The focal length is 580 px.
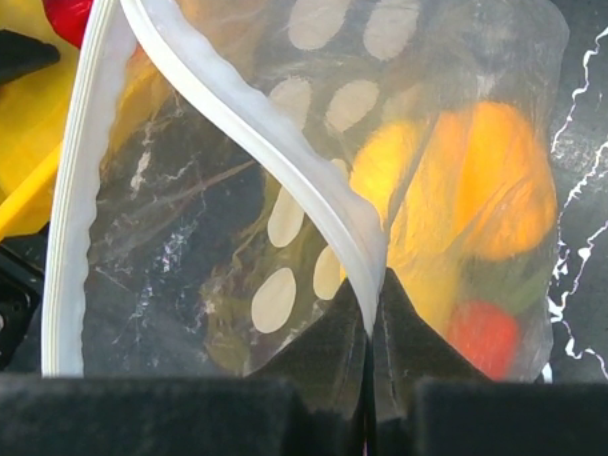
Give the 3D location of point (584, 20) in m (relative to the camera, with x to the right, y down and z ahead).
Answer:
(0.171, -0.126, 0.328)

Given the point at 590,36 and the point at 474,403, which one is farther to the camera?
the point at 590,36

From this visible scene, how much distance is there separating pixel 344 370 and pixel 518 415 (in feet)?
0.18

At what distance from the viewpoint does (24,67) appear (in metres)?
0.42

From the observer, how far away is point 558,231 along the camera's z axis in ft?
1.10

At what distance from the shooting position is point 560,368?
337 mm

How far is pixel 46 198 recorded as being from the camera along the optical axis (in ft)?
1.39

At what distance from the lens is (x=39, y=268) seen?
0.49 m

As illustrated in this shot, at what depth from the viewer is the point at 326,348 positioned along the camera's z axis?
0.09 metres

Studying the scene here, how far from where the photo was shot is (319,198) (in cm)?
10.9

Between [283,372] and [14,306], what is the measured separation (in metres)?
0.46

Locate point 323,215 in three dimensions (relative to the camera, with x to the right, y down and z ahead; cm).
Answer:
(0.4, -0.2, 11.0)

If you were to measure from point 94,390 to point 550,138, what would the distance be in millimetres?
347

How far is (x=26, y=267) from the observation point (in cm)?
49.1

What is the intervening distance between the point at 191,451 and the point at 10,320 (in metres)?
0.51

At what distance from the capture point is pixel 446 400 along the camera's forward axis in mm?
34

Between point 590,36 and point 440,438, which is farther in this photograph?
point 590,36

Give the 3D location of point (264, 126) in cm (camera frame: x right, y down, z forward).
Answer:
(-0.7, -2.0, 11.4)

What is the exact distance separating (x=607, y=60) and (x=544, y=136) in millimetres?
59

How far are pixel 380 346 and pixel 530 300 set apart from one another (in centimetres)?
26.2
